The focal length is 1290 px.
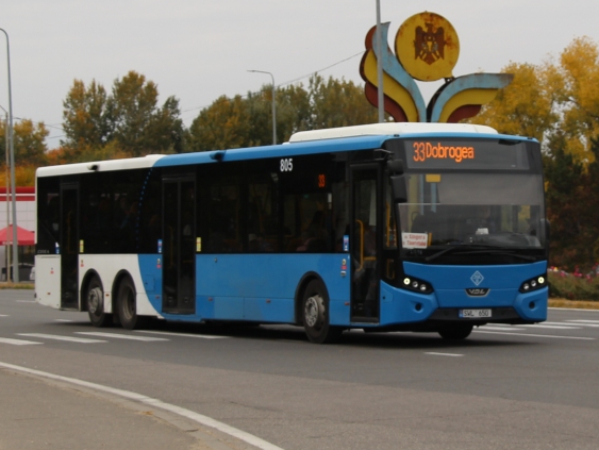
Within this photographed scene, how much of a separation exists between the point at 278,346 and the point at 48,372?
15.4 ft

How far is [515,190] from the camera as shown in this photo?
63.0 feet

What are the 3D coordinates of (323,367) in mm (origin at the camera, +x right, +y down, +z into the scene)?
(310, 1803, 16358)

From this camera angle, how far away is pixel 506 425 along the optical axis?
1082cm

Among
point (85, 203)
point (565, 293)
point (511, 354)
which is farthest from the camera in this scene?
point (565, 293)

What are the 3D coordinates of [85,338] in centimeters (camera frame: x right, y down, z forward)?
(-374, 199, 2264)

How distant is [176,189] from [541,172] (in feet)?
23.3

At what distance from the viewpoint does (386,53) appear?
40230 mm

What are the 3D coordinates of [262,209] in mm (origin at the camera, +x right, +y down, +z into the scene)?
(-613, -263, 21318)

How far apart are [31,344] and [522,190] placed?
335 inches

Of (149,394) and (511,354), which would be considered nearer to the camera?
(149,394)

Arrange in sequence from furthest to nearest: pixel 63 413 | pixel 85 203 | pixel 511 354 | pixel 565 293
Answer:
pixel 565 293 > pixel 85 203 > pixel 511 354 > pixel 63 413

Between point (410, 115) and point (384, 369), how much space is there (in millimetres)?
25390

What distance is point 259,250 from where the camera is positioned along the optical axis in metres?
21.3

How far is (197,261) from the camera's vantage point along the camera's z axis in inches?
903

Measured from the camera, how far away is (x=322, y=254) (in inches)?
780

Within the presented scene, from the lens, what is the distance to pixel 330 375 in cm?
1540

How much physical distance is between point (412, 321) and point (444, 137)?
108 inches

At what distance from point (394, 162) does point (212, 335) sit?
6251mm

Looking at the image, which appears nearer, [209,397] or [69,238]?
[209,397]

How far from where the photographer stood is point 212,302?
2246cm

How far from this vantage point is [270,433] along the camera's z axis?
1077 centimetres

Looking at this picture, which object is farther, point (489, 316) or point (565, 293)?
point (565, 293)
